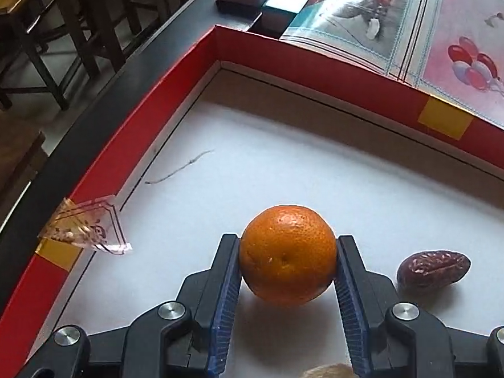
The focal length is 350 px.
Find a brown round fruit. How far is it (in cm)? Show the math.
Location: (288, 255)
Edges: (239, 255), (336, 255)
Size in the image = 336 - 239 = 97 px
Actual size ≈ 3.1 cm
Depth = focal length * actual size / size in the image = 350 * 3.1 / 97 = 11.2 cm
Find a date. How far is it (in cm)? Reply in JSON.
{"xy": [425, 268], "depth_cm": 12.1}
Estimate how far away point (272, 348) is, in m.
0.118
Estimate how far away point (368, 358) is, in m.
0.068
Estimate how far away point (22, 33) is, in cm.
84.0
